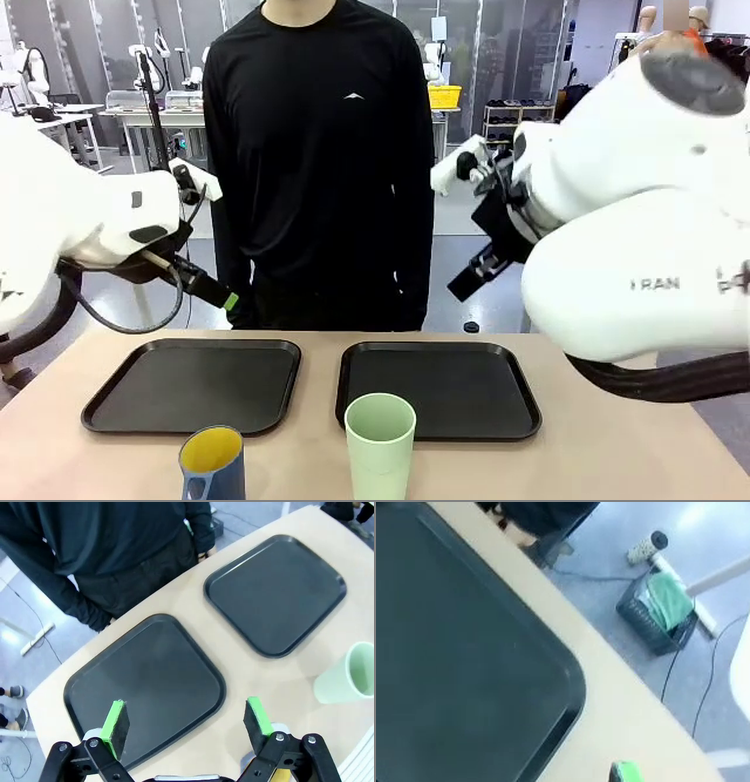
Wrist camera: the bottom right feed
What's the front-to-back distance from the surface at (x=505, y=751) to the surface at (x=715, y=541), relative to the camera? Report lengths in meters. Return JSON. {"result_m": 1.72}
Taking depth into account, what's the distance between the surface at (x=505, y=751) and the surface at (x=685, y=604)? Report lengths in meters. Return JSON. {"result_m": 1.47}
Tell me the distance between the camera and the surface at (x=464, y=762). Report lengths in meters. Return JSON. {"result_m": 0.46}
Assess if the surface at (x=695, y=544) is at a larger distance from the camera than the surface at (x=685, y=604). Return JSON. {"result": true}
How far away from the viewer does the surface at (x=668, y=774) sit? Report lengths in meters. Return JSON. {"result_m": 0.60}
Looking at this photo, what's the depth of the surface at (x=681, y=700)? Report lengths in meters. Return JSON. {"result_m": 1.85}
